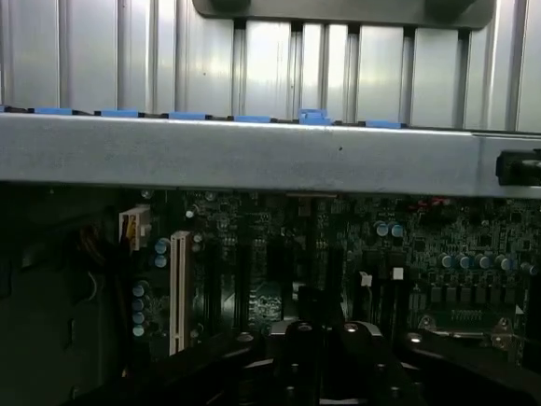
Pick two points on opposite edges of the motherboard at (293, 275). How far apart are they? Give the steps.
Actual span ≈ 27.3 cm
Edges: (134, 274), (531, 277)
Apparent span = sqrt((531 - 134)^2 + (277 - 274)^2) = 397 px
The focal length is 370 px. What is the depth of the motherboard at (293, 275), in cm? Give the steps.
Distance from the camera = focal length * actual span / apparent span = 370 * 27.3 / 397 = 25.4 cm
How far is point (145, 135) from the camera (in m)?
0.09
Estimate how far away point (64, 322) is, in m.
0.18
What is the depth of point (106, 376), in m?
0.23
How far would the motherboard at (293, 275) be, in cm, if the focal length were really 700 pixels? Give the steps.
Distance from the camera = focal length * actual span / apparent span = 700 * 27.3 / 397 = 48.1 cm
